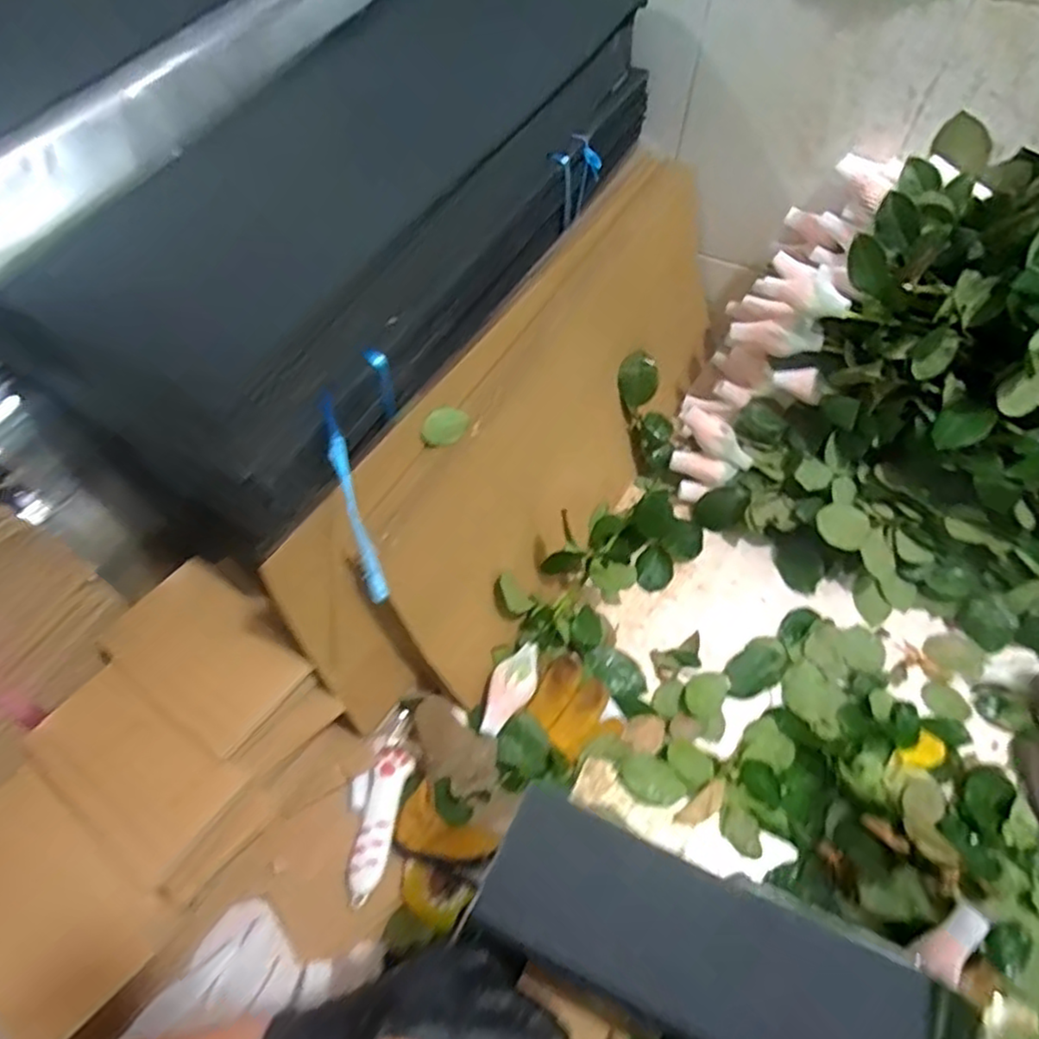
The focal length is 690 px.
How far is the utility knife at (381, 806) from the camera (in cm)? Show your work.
Edge pixels: (406, 707), (350, 905)
Actual span parallel to the image plane: about 16.2 cm
Apparent span = sqrt((406 - 350)^2 + (905 - 707)^2) = 206 px
Depth = focal length * actual span / apparent span = 690 * 16.2 / 206 = 54.3 cm
